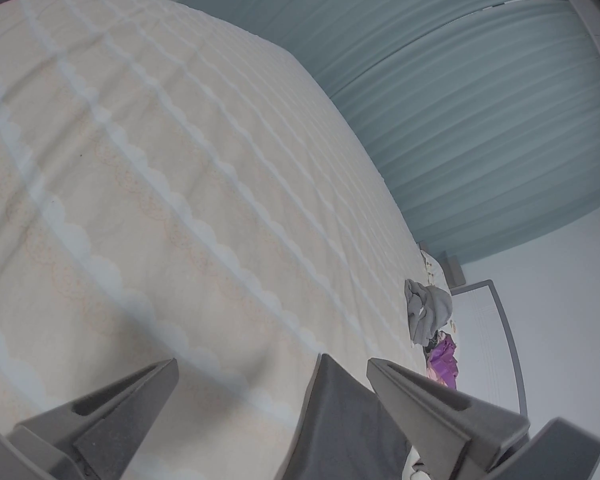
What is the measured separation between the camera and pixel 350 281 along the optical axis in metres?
0.32

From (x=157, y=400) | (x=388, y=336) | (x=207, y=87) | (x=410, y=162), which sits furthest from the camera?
(x=410, y=162)

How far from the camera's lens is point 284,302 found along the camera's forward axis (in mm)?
194

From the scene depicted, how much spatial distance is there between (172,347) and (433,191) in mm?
1755

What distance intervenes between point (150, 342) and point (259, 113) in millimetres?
346

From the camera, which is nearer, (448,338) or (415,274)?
(448,338)

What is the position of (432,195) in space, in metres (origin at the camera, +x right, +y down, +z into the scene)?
(0.997, -0.351, 1.435)

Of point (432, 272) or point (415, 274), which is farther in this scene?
point (432, 272)

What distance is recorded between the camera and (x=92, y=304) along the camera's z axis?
0.08 metres

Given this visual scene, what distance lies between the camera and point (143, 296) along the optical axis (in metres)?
0.10

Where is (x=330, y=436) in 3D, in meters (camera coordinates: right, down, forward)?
(0.037, 0.190, 0.150)

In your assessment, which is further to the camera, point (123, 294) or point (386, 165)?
point (386, 165)

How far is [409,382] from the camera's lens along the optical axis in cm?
6.3

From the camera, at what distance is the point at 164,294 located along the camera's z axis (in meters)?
0.11

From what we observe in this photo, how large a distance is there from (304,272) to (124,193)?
19.2 centimetres

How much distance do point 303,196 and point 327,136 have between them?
13.92 inches

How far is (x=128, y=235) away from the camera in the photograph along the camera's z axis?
0.11 metres

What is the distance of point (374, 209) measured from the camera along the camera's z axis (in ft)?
2.12

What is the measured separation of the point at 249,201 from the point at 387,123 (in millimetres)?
1457

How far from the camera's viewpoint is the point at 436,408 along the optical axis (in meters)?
0.04

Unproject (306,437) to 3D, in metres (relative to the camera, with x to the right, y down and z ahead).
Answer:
(0.011, 0.170, 0.133)

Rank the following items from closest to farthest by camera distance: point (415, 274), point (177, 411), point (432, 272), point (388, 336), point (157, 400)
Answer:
point (157, 400)
point (177, 411)
point (388, 336)
point (415, 274)
point (432, 272)

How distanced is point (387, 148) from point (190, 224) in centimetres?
154.0
